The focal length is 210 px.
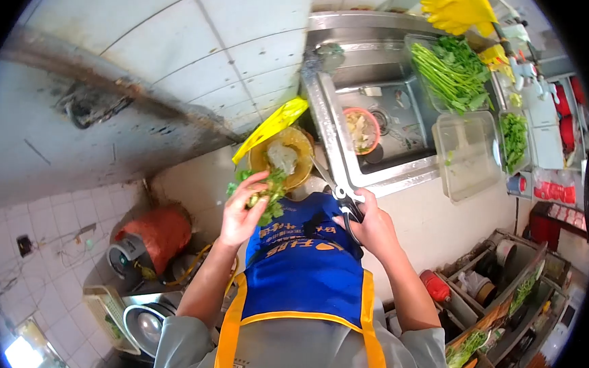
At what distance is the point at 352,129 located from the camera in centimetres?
68.8

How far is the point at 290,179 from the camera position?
99.9 cm

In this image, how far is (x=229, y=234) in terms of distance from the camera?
34.8cm

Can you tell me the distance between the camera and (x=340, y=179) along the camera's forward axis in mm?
531

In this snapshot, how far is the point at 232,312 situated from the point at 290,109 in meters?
0.66

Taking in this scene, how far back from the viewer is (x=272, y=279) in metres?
0.32

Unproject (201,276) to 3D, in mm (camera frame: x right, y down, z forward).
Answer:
(-174, 172, 335)

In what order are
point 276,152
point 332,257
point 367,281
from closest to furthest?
point 367,281 < point 332,257 < point 276,152

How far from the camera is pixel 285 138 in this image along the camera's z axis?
952mm

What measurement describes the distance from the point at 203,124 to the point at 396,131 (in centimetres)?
73.1

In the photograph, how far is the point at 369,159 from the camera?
0.72 metres

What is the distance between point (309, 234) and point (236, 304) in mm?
261

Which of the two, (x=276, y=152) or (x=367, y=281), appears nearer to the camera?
(x=367, y=281)

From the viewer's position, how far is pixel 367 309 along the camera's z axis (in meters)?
0.27

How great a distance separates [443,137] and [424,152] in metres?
0.25

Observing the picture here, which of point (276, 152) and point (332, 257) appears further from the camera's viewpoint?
point (276, 152)

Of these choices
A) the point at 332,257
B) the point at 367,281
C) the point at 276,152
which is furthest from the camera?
the point at 276,152

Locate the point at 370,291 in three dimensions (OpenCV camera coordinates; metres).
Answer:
(0.134, 0.182, 0.308)

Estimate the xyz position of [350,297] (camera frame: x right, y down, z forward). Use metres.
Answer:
(0.089, 0.174, 0.283)

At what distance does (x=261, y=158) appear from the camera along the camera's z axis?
3.490 feet

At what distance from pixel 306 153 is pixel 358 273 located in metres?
0.68

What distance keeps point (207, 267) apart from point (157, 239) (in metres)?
0.72
